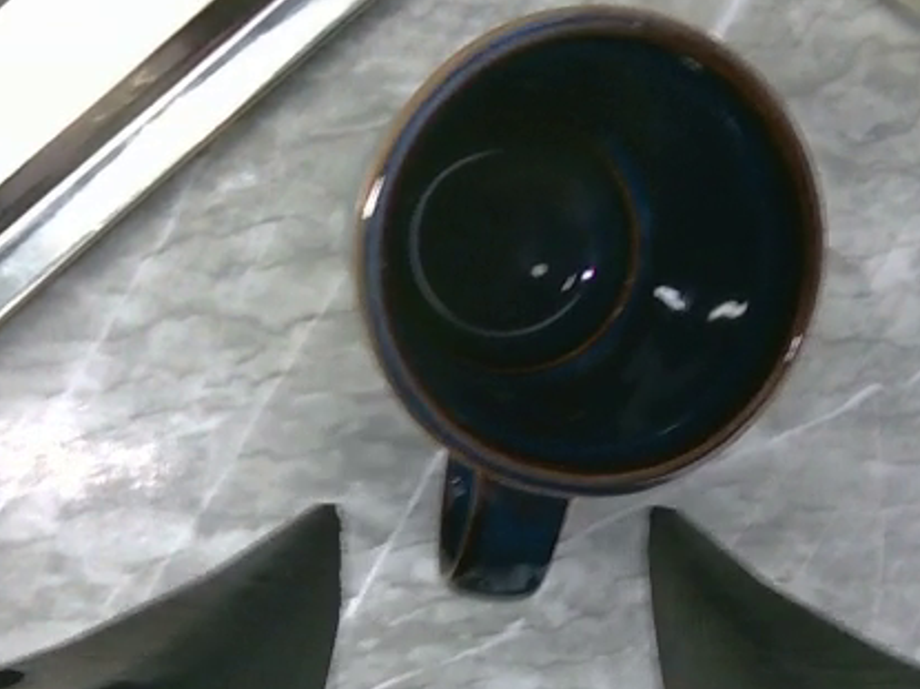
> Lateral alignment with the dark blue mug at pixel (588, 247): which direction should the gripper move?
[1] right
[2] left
[1] right
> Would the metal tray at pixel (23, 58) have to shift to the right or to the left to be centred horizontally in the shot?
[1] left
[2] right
[2] right
